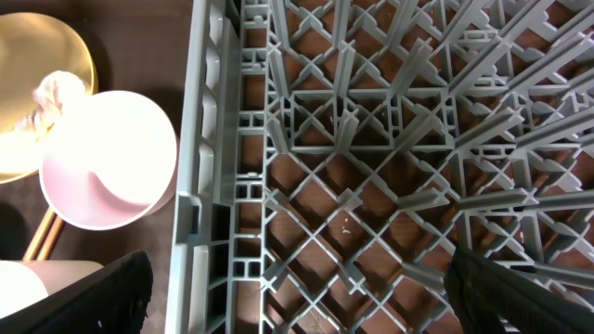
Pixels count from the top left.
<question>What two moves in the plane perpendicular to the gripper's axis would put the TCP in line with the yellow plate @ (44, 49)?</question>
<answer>Move the gripper 0.274 m left and 0.051 m up.</answer>
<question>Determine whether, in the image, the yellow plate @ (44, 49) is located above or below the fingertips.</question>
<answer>The yellow plate @ (44, 49) appears above the fingertips in the image.</answer>
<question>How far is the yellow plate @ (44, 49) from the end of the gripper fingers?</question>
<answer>Looks like 0.391 m.</answer>
